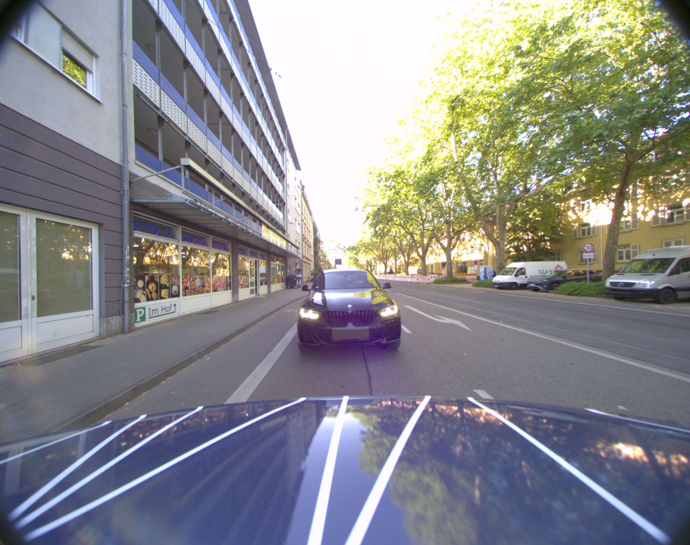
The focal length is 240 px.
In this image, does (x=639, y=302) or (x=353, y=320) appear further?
(x=639, y=302)

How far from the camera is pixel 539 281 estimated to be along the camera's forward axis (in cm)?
1752

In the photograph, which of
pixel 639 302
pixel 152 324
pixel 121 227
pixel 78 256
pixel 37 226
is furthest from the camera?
pixel 639 302

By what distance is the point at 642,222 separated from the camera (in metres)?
22.0

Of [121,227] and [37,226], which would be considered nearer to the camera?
[37,226]

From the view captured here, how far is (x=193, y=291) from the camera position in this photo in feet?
28.5

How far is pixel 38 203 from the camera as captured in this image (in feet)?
13.4

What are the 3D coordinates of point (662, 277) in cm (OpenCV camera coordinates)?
(1407, 12, 1079)

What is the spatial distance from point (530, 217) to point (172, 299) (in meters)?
40.8

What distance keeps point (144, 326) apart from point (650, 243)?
35932 millimetres

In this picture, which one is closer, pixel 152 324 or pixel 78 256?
pixel 78 256

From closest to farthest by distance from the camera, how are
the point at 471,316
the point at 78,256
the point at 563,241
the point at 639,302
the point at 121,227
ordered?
the point at 78,256 < the point at 121,227 < the point at 471,316 < the point at 639,302 < the point at 563,241

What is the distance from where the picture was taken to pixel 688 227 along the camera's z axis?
19.2 meters

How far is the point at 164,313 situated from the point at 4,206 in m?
4.12

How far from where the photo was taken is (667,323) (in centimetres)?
702

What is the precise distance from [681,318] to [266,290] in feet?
64.1

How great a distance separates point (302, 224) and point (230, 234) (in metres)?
27.4

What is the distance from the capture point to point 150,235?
777 centimetres

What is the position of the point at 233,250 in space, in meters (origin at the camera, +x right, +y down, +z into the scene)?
(-5.54, -1.24, 11.94)

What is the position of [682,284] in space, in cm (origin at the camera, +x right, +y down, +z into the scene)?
(1493, 41, 1078)

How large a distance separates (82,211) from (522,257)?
3690 centimetres

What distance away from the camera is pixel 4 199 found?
12.0 feet

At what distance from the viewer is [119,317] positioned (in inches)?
216
